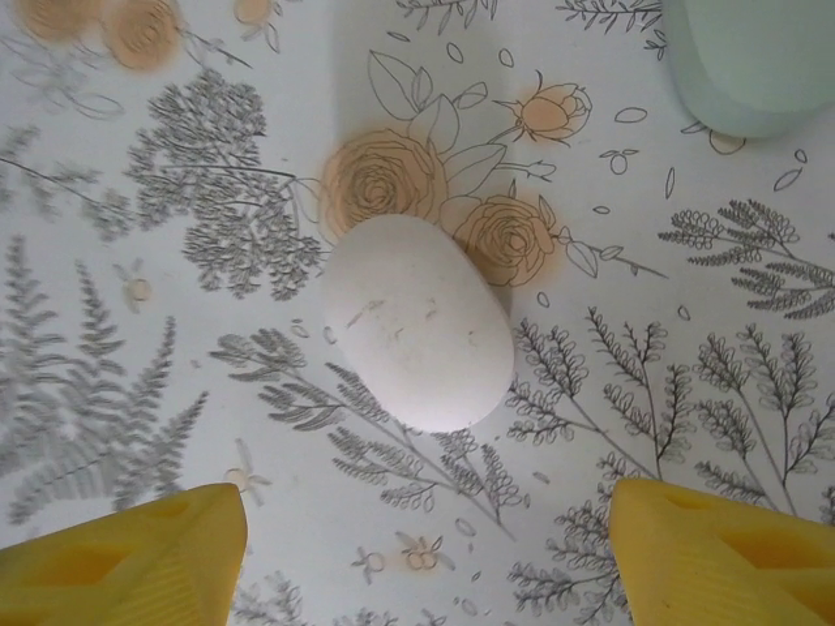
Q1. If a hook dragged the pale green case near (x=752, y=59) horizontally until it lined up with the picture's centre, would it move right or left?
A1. left

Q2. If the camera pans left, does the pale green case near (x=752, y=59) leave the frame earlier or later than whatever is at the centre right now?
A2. earlier

